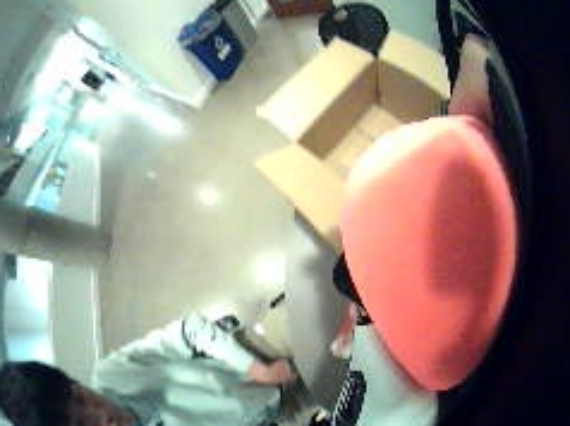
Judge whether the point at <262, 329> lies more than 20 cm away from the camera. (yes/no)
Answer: Yes
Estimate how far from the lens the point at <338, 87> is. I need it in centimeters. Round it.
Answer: Estimated at 32 cm.
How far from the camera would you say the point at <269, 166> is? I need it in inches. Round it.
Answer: Its depth is about 12 in.
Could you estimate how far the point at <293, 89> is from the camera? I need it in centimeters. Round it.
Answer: Looks like 34 cm.
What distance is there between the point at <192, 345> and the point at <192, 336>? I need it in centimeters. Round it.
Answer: Around 3 cm.
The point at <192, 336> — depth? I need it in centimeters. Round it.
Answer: It's about 45 cm away.
